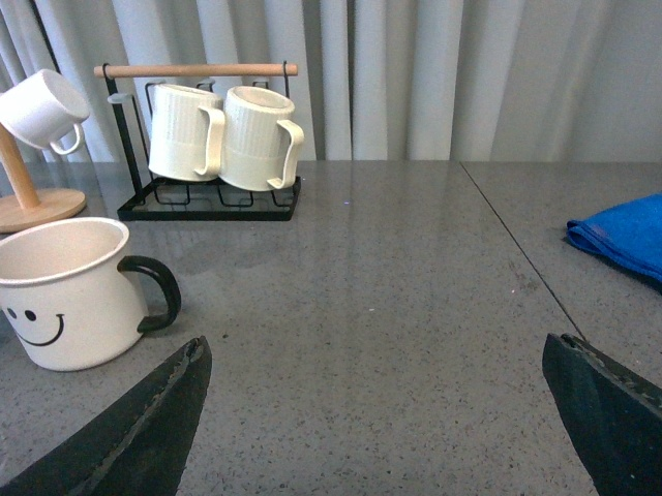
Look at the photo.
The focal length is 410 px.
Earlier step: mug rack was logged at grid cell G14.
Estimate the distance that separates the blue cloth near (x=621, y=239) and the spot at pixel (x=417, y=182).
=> 293 millimetres
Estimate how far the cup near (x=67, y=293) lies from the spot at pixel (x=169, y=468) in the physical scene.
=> 237 millimetres
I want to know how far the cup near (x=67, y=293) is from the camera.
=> 269 millimetres
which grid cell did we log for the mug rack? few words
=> Grid cell G14
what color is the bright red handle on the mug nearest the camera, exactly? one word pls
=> Black
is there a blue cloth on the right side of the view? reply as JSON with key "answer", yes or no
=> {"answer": "yes"}
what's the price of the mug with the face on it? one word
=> Unknown
